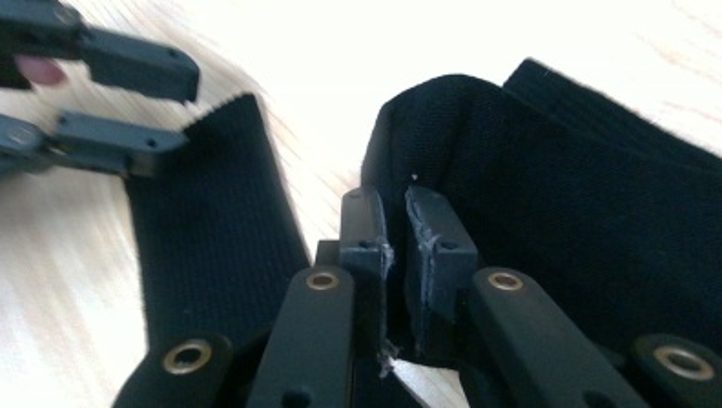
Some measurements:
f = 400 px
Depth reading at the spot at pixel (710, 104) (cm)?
The spot at pixel (710, 104) sits about 14.0 cm away.

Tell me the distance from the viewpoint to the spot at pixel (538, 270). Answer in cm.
I'd estimate 11.7 cm.

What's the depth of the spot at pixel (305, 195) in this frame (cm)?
Around 16.6 cm.

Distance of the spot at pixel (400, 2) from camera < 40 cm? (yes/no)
yes

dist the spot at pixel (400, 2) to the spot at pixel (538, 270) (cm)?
Roughly 13.7 cm in a straight line.

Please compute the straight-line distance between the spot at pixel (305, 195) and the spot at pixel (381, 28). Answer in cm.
My estimate is 8.7 cm.

